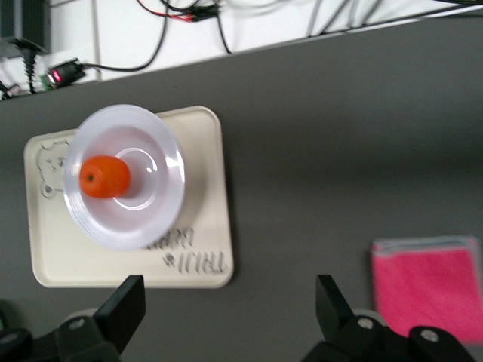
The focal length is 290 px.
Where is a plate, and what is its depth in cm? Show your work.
Pixel: (131, 222)
Opposite edges: (124, 105), (124, 250)
Apparent size = 250 - 105 = 145 px
True size ≈ 22.5 cm
Depth = focal length · true size / apparent size = 290 · 22.5 / 145 = 45.0 cm
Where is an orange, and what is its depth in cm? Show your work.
Pixel: (104, 176)
Opposite edges: (104, 155), (104, 197)
Apparent size = 197 - 155 = 42 px
True size ≈ 6.3 cm
Depth = focal length · true size / apparent size = 290 · 6.3 / 42 = 43.5 cm
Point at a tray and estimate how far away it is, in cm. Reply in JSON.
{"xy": [192, 256], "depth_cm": 44.7}
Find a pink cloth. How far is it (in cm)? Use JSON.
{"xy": [425, 286], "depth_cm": 34.8}
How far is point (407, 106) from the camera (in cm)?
37.0
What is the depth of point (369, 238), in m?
0.380
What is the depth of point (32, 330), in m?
0.534
